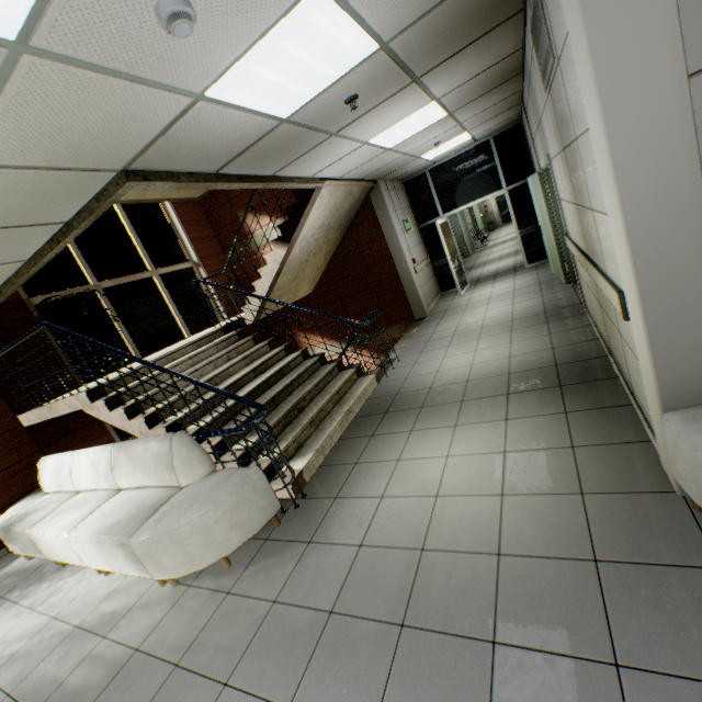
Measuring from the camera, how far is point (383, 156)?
19.4 feet

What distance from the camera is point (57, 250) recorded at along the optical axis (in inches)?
143

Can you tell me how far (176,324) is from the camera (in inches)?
340

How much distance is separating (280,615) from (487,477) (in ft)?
5.89

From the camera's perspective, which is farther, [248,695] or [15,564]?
[15,564]

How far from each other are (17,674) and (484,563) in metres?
3.83

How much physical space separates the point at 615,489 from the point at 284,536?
255cm

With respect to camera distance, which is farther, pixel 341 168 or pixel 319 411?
pixel 341 168

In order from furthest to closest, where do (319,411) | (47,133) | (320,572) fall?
(319,411) → (320,572) → (47,133)

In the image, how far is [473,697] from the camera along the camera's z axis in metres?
1.58

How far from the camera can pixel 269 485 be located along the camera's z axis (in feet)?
10.6

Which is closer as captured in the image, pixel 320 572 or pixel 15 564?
pixel 320 572

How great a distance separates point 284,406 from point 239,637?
268 cm

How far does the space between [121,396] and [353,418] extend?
3.06m

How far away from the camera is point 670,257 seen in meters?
1.65

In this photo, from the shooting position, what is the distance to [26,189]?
98.1 inches

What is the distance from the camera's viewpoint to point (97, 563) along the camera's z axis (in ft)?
11.2

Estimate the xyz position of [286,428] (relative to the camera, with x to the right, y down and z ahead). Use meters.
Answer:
(-0.82, 0.98, 4.46)

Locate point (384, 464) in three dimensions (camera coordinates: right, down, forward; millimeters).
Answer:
(335, 1136, 3512)

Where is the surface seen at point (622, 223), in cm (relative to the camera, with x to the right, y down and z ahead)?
(129, -61, 167)

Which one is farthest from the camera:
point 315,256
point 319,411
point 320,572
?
point 315,256

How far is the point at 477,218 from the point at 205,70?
69.5ft

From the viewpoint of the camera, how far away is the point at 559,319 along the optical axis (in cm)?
512
